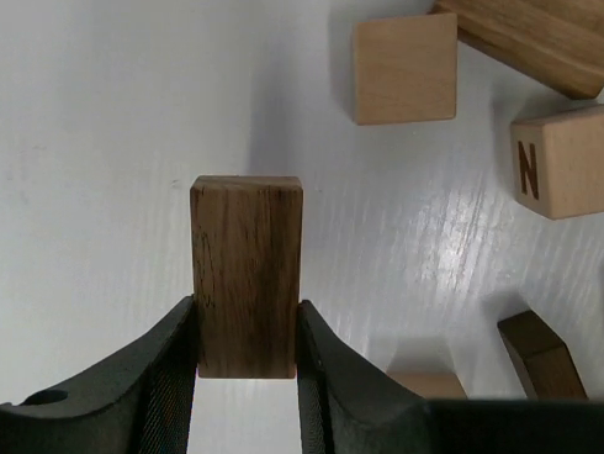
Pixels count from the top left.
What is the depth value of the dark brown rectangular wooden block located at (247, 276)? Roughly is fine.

13 centimeters

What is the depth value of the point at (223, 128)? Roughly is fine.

18 centimeters

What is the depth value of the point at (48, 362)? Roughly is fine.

21 centimeters

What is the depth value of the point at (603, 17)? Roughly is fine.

15 centimeters

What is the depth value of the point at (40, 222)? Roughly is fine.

20 centimeters

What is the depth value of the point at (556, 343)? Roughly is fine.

16 centimeters

